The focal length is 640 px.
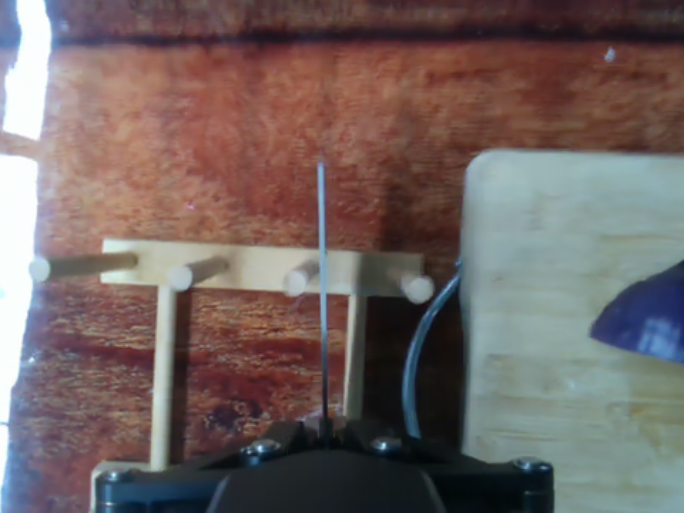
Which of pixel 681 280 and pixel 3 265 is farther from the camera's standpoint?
pixel 3 265

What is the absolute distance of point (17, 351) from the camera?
327mm

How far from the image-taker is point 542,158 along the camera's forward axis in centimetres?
31.3

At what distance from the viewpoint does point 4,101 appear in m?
0.323

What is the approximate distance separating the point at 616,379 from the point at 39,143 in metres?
0.308

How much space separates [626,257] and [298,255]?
159 millimetres

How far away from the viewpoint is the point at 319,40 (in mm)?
326

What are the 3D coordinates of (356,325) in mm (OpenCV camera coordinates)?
(8, 35, 325)

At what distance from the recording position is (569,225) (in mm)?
313

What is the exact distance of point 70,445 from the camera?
329mm

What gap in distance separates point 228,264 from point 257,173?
0.049m

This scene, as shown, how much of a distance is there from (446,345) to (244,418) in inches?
4.32

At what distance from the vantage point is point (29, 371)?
1.074 feet

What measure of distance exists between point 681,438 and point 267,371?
0.675 feet

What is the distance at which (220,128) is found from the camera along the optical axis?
1.069ft

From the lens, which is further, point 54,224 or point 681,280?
point 54,224

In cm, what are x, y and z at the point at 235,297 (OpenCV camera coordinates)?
(-5.4, 2.1, 32.8)

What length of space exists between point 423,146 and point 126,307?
17.2 cm

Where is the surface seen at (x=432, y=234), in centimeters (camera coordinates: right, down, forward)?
(4.6, -1.1, 32.9)

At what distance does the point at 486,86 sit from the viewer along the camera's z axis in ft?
1.075

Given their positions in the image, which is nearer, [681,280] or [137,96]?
[681,280]
